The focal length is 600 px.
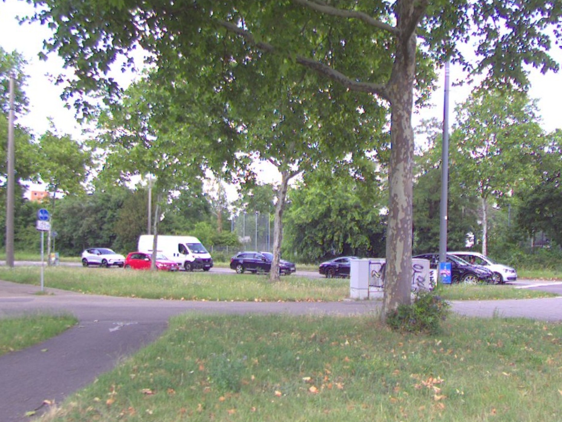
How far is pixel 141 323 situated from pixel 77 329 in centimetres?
163

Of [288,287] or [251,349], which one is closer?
[251,349]

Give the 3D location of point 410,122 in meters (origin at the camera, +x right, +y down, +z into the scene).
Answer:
(2.18, -1.42, 10.24)

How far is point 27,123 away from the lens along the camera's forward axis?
45508mm

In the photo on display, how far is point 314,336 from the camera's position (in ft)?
30.0

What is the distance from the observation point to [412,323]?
9.70 metres

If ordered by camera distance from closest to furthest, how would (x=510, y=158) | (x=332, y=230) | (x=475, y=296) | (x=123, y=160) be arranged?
(x=475, y=296)
(x=123, y=160)
(x=510, y=158)
(x=332, y=230)

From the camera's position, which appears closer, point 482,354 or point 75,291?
point 482,354

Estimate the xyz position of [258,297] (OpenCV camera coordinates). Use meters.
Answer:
(-0.76, 2.76, 19.67)

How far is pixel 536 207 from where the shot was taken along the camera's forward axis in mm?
54085

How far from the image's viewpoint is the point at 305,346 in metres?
8.28

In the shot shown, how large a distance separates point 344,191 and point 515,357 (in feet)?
155

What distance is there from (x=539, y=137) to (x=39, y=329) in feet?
131

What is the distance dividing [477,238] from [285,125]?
45384mm

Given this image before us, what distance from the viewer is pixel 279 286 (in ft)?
76.0

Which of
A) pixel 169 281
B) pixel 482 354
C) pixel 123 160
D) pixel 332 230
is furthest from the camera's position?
pixel 332 230

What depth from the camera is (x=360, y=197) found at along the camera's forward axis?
2429 centimetres

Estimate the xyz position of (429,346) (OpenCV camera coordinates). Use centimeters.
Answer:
(211, 185, 842)

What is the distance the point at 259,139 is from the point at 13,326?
1480 centimetres

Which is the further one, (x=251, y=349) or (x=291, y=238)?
(x=291, y=238)

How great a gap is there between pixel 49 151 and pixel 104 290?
23662mm

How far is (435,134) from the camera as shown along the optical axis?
53.1 metres

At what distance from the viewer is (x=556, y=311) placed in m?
17.4
